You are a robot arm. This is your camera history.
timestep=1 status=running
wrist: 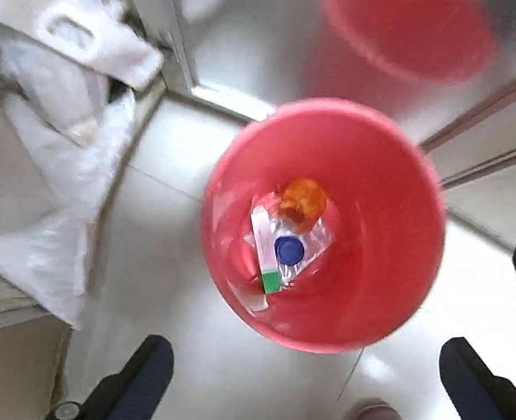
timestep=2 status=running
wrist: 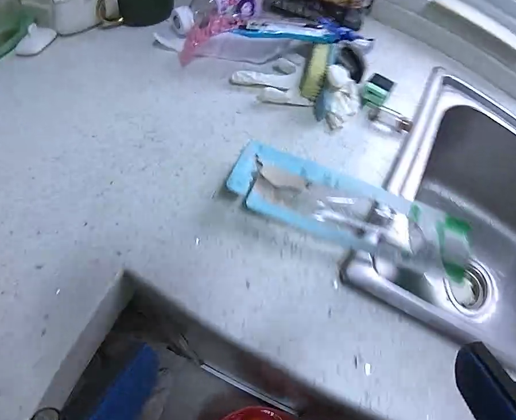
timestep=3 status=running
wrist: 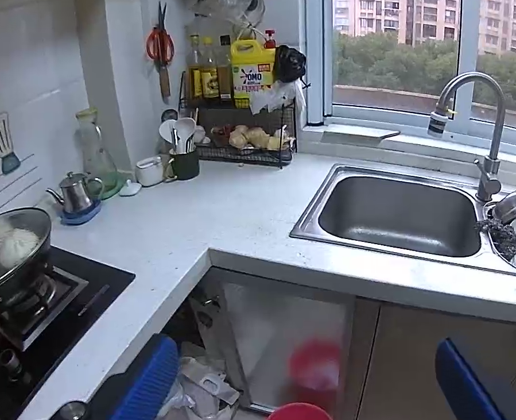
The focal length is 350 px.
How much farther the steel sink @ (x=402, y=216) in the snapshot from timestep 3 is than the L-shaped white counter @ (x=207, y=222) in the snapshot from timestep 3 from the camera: 14.4 cm.
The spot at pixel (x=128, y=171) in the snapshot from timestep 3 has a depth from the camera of 101.3 cm.
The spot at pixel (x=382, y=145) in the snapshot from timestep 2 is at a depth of 36.3 cm.
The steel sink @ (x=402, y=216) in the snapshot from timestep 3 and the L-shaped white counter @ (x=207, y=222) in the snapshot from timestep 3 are 54.8 cm apart.
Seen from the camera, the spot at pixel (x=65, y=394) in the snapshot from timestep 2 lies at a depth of 21.9 cm.
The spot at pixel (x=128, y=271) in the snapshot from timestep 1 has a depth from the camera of 44.2 cm.
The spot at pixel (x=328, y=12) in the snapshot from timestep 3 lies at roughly 93.5 cm from the camera.
